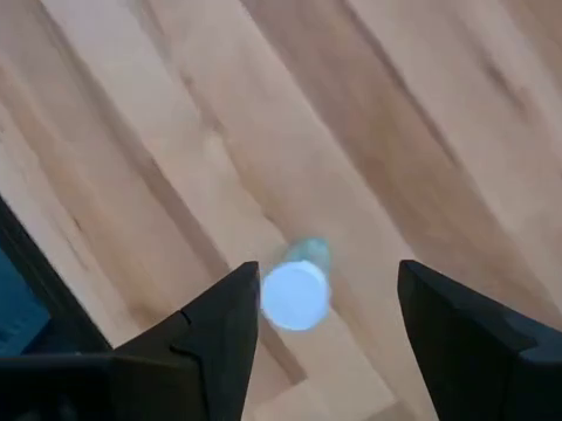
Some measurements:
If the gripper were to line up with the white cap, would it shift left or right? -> Left.
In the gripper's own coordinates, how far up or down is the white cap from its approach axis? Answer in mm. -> 22 mm down.
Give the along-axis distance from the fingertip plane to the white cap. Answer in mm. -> Around 25 mm.
